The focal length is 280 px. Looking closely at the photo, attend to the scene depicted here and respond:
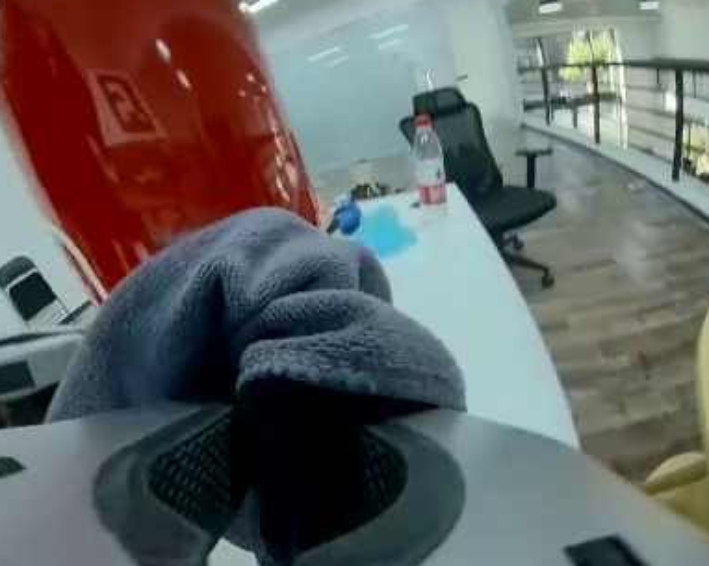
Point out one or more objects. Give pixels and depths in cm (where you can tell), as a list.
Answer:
- extinguisher [132,90]
- cloth [255,310]: 8.7 cm

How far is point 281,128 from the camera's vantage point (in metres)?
0.095

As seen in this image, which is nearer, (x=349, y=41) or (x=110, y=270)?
(x=110, y=270)

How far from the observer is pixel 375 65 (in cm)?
392.9

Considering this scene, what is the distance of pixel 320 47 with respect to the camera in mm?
3826

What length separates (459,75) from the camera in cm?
385.1

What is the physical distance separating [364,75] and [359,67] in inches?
6.40

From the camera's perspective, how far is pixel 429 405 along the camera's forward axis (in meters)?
0.088

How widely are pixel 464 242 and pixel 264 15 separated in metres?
5.690

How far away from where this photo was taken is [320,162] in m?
4.937

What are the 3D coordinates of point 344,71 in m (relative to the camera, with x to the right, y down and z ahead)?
(-0.011, -3.590, 4.030)

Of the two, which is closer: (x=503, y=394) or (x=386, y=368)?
(x=386, y=368)

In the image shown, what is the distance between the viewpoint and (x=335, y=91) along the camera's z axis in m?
4.226

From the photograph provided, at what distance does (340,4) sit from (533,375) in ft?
18.384

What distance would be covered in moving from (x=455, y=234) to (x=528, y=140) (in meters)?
4.419

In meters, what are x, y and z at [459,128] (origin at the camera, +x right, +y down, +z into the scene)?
(0.672, -0.900, 1.552)

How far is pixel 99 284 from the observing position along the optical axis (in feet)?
0.238

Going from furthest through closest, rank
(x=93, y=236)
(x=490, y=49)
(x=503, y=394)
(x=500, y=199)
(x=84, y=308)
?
(x=490, y=49) → (x=84, y=308) → (x=500, y=199) → (x=503, y=394) → (x=93, y=236)
